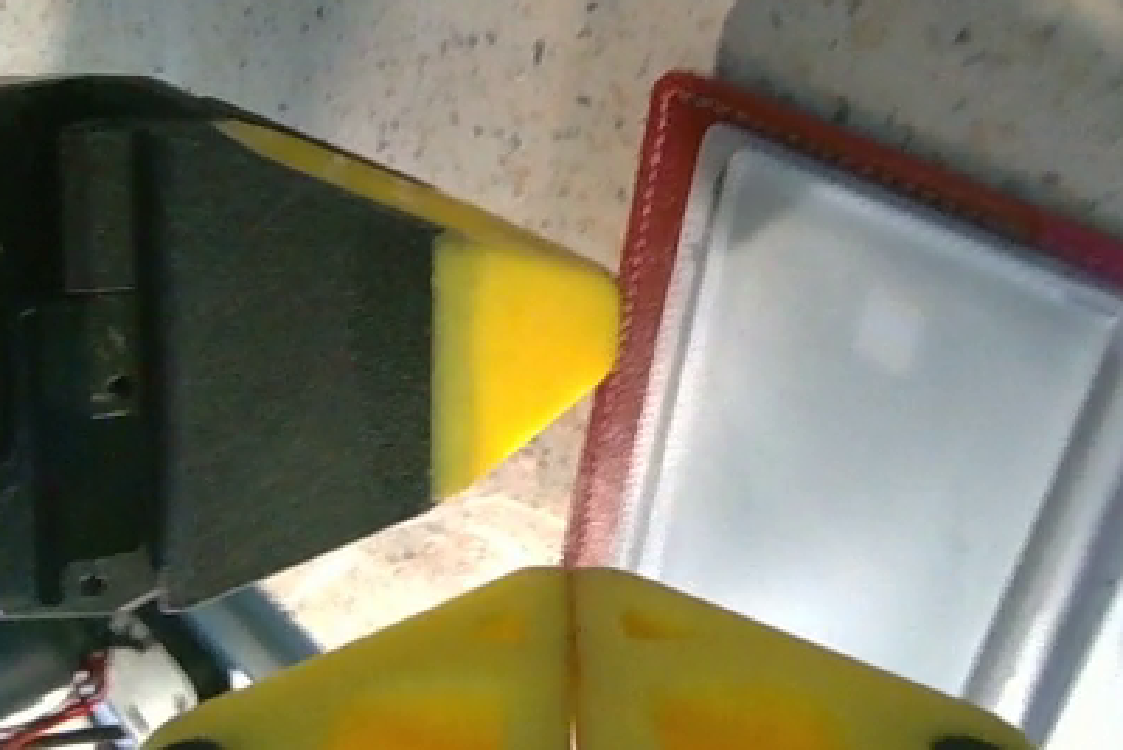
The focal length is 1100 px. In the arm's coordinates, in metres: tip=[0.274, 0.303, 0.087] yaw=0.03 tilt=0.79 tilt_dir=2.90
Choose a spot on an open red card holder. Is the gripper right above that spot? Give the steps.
Open red card holder: pixel (894, 375)
Going straight down, the gripper lands at: (947, 382)
Gap right in the picture ≈ -0.007 m
Gap up in the picture ≈ -0.001 m
Picture right, in the arm's axes = (cos(yaw), sin(yaw)) = (cos(0.03), sin(0.03)) = (1.000, 0.030)
Picture up, in the arm's axes = (-sin(yaw), cos(yaw)) = (-0.030, 1.000)
Move = gap right × picture right + gap up × picture up = -0.007 × (1.000, 0.030) + (-0.001) × (-0.030, 1.000) = (-0.007, -0.001) m
New position = tip + move = (0.274, 0.303) + (-0.007, -0.001) = (0.267, 0.302) m
Distance to move = √((-0.007)² + (-0.001)²) = 0.007 m
Lined up (within 0.02 m)? 0.007 < 0.02, so yes
